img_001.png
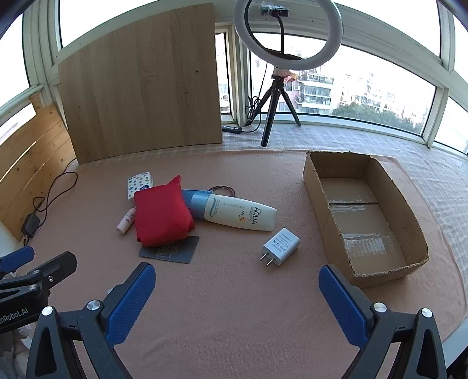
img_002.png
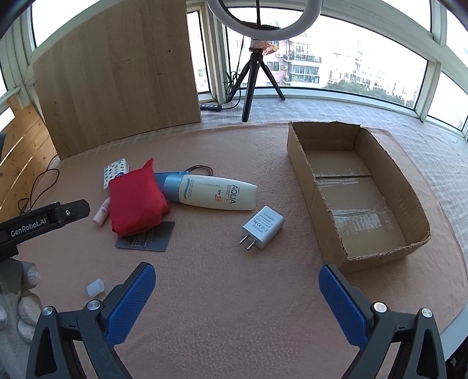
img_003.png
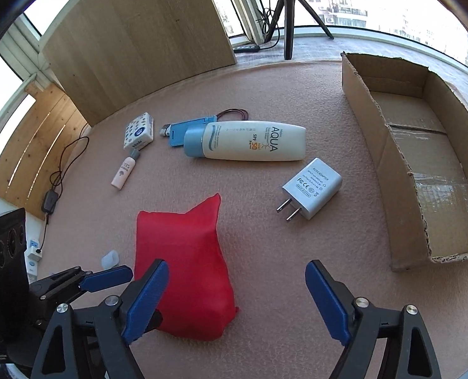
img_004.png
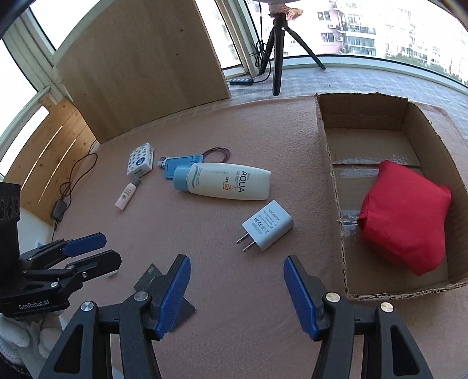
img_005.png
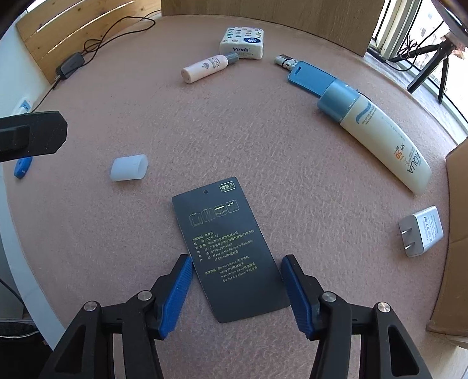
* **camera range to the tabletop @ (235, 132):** 6 inches.
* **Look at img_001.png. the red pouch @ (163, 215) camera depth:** 12 inches.
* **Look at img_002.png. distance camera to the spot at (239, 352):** 6 inches.
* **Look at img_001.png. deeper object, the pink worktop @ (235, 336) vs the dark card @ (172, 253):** The dark card.
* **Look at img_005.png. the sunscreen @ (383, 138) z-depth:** 5 inches.
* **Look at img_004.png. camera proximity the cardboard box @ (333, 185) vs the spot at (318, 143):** The cardboard box @ (333, 185).
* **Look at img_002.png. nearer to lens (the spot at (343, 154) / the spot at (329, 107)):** The spot at (343, 154).
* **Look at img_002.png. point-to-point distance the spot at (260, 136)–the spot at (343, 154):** 7 inches.
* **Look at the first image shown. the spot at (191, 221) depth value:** 12 inches.
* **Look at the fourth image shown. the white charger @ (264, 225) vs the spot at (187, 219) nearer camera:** The white charger @ (264, 225).
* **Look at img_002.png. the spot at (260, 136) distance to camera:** 16 inches.
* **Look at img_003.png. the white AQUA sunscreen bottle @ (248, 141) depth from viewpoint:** 8 inches.
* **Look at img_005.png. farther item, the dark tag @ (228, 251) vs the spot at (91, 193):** The spot at (91, 193).
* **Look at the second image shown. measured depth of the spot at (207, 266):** 9 inches.
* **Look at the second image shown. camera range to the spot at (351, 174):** 12 inches.
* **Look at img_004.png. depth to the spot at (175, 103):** 18 inches.
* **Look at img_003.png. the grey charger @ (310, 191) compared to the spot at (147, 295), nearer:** The spot at (147, 295).
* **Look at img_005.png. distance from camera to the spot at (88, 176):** 6 inches.
